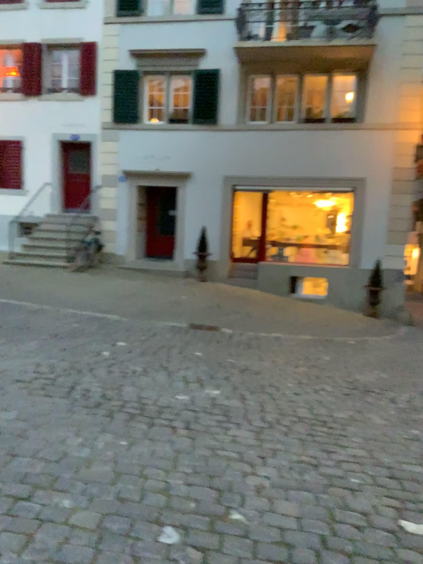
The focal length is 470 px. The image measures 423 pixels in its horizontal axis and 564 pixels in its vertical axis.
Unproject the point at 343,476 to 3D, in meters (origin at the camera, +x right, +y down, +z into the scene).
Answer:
(0.79, 1.19, 2.81)

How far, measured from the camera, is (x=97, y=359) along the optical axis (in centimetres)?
470

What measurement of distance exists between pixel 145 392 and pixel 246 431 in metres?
1.00

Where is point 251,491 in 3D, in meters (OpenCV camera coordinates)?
(0.22, 1.15, 2.50)

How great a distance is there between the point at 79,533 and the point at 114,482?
0.42 meters

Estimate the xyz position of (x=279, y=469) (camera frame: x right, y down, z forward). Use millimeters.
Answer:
(410, 1147, 2787)

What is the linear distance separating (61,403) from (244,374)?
1983 millimetres

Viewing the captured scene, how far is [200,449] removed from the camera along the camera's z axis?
9.57ft

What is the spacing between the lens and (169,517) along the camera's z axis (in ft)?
7.17

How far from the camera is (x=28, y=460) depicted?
8.32 ft

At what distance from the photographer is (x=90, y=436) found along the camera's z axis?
291 centimetres

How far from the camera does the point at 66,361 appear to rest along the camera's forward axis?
448 centimetres

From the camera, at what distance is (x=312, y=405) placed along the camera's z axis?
4055 mm

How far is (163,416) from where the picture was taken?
3398 mm

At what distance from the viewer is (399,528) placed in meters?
2.33
